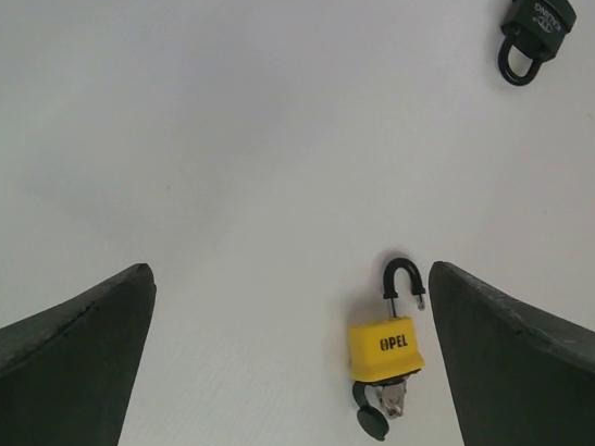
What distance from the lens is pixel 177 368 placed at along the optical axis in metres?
0.282

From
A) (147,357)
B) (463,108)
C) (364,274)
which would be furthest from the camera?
(463,108)

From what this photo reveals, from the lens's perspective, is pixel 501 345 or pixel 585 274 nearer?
pixel 501 345

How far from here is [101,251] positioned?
0.272m

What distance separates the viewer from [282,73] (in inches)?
12.74

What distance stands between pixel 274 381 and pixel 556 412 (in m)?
0.243

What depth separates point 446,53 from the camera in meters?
0.378

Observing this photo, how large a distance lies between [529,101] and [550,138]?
0.039 m

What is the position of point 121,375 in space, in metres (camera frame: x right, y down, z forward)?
(-0.046, 0.040, 0.121)

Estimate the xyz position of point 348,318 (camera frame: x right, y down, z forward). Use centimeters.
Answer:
(3.6, 6.6, 32.6)

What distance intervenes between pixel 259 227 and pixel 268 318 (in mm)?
59

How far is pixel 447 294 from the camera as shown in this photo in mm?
131

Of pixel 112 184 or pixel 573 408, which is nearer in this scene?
pixel 573 408

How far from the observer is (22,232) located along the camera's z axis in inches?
10.16

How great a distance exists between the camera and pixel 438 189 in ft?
1.193

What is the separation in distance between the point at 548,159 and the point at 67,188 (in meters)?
0.383

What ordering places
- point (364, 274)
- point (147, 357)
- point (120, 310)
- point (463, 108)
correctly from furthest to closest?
point (463, 108) > point (364, 274) > point (147, 357) > point (120, 310)

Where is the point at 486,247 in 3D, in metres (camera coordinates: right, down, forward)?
(0.152, 0.020, 0.376)

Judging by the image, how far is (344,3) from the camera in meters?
0.346

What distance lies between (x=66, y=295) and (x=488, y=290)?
23.2cm

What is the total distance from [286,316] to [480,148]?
21.2cm

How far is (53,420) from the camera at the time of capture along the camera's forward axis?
8.8 cm
